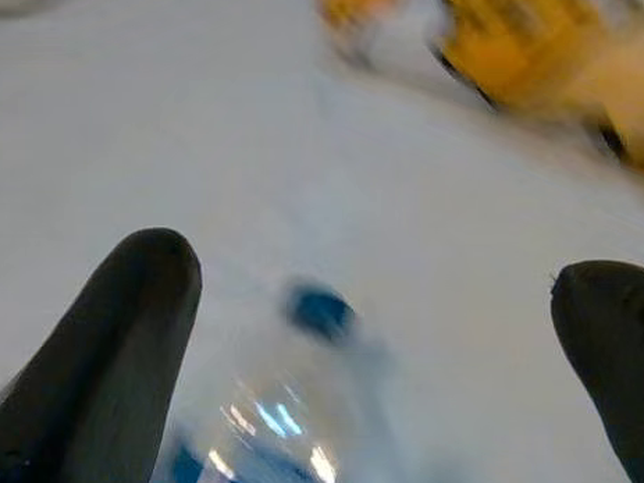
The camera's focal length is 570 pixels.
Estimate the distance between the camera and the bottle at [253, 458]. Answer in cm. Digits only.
18.7
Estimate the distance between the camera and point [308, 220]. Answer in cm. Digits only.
33.9
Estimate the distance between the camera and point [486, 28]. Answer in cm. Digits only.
33.7
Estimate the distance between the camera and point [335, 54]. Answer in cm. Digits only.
47.3
